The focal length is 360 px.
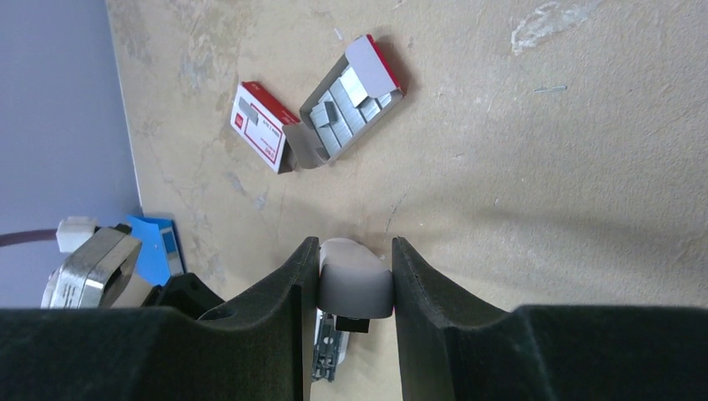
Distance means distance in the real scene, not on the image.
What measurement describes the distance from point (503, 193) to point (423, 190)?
4.4 cm

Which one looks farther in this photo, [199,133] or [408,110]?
[199,133]

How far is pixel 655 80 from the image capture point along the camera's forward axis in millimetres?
126

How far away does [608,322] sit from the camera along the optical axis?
3.4cm

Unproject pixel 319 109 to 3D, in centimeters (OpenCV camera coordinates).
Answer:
(-2.6, -6.0, 22.3)

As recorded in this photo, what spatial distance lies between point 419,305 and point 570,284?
0.115 m

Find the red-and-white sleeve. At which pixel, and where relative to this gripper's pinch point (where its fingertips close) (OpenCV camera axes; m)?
(260, 134), offset (-0.071, -0.068, 0.115)

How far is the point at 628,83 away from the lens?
131 millimetres

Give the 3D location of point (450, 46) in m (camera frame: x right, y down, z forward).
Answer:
(0.043, -0.077, 0.172)

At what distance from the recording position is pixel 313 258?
11.7 centimetres

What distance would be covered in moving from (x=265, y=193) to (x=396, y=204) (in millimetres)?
136

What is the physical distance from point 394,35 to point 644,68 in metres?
0.113

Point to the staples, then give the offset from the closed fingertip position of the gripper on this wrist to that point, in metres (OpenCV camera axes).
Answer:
(346, 104), offset (-0.007, -0.075, 0.065)

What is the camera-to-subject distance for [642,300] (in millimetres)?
144

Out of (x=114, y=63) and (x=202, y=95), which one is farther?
(x=114, y=63)

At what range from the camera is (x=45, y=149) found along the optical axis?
519 mm

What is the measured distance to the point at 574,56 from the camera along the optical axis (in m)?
0.140

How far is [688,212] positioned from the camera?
12.8 cm

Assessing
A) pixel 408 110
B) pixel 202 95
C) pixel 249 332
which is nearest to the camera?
pixel 249 332
